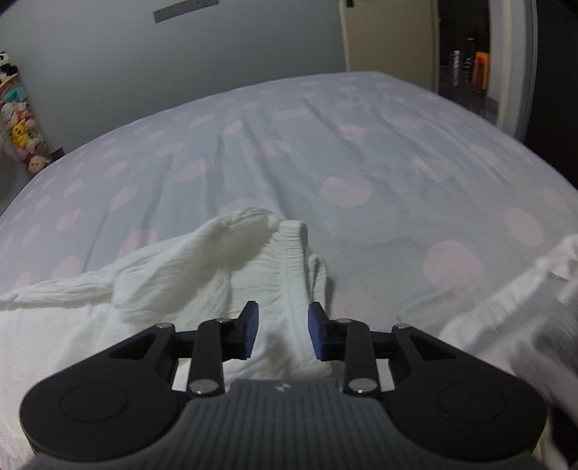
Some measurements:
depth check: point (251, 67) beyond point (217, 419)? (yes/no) yes
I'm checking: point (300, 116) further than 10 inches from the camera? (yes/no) yes
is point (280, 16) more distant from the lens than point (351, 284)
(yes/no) yes
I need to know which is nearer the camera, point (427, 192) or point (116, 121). point (427, 192)
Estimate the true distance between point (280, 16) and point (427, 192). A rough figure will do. approximately 57 inches
